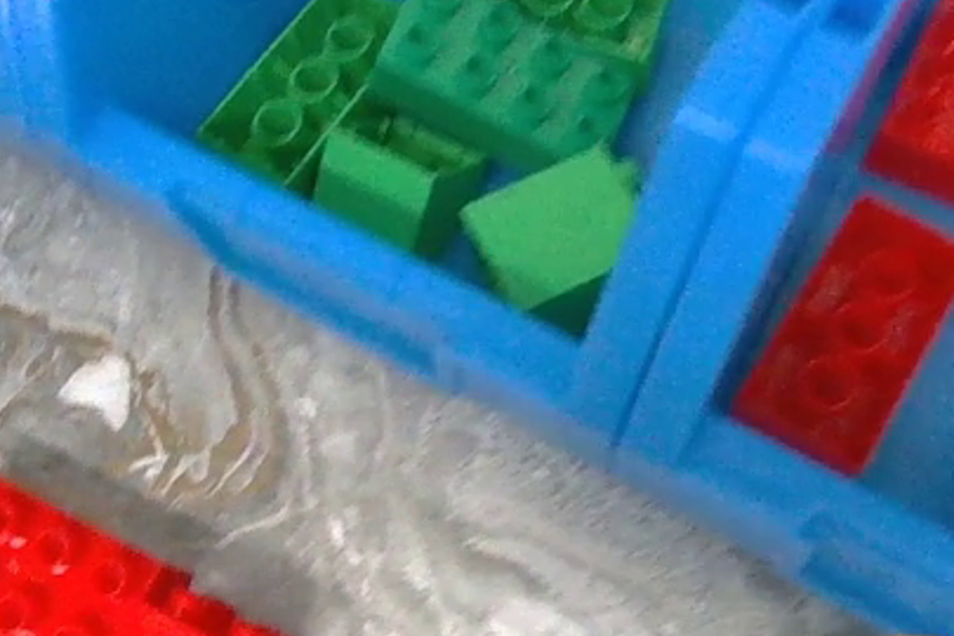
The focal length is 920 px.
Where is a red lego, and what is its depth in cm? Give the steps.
Pixel: (837, 366)
Opposite edges: (797, 303), (915, 367)
Span in the image = √((915 − 797)² + (367 − 303)²) = 134 px
Actual span ≈ 3.0 cm
Distance from the camera = focal length × actual span / span in the image = 920 × 3.0 / 134 = 20.6 cm
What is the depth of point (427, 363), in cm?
20.7
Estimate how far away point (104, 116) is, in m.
0.211
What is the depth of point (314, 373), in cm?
24.6
